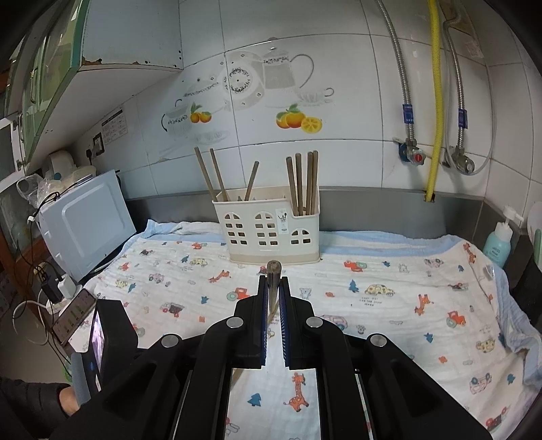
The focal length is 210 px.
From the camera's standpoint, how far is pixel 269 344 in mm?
262

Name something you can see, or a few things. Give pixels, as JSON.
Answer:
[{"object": "pump bottle", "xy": [497, 245]}, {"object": "microwave", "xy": [84, 220]}]

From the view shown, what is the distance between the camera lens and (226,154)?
0.49 meters

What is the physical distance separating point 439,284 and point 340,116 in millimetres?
390

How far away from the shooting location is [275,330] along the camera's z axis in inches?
11.08

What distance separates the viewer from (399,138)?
354mm

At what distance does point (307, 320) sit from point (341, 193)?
403 millimetres

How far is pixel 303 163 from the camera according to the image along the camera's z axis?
1.481 ft

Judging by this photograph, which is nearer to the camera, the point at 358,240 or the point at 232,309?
the point at 232,309

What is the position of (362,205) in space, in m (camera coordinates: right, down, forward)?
(0.208, -0.056, 0.436)

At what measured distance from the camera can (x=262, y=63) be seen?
0.35 metres

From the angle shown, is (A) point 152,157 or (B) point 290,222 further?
(A) point 152,157

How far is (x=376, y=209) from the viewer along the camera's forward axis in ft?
1.41

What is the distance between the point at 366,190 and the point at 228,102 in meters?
0.38

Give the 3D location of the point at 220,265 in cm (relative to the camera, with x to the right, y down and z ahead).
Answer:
(-10.9, 7.6, 44.2)

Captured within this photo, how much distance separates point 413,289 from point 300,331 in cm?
32.7

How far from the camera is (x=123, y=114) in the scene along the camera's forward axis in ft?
1.62

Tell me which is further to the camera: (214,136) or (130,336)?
(214,136)
